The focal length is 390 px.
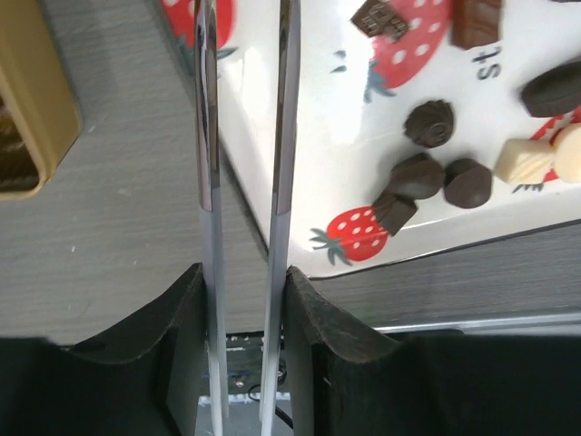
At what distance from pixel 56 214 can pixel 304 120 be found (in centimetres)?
19.5

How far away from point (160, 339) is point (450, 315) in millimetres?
366

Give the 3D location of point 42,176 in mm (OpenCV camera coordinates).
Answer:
(-128, -21, 191)

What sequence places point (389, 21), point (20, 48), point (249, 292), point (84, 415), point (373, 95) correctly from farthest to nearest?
point (249, 292) > point (373, 95) > point (389, 21) > point (20, 48) > point (84, 415)

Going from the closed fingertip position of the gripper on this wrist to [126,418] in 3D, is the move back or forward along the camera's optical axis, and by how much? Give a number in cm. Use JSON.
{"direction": "back", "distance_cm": 9.7}

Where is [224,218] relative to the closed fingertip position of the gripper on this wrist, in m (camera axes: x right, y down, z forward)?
(-0.032, -0.020, 0.144)

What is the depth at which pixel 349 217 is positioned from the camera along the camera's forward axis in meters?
0.296

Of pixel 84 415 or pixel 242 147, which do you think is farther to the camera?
pixel 242 147

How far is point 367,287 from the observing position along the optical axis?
1.157 feet

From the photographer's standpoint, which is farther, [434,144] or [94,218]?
[94,218]

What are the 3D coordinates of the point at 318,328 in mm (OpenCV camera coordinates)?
(6, 24, 85)

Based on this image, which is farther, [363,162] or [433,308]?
[433,308]

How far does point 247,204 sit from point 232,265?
78 mm

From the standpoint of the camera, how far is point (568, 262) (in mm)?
350

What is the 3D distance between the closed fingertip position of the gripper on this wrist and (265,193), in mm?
127

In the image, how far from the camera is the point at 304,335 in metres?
0.082

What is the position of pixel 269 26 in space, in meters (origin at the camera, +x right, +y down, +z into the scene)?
(-0.012, -0.102, 0.209)

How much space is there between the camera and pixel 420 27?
0.711ft

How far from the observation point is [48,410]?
0.105 ft

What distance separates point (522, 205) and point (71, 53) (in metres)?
0.311

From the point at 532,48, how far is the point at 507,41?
15 mm

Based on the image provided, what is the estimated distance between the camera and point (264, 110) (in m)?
0.238

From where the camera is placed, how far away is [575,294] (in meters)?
0.379

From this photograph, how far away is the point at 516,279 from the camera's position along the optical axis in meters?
0.360

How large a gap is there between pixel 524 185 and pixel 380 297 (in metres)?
0.145

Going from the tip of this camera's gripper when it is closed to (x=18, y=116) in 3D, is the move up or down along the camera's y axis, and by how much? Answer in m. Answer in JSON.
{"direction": "up", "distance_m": 0.067}

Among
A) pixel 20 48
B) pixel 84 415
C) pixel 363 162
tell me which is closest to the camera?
pixel 84 415
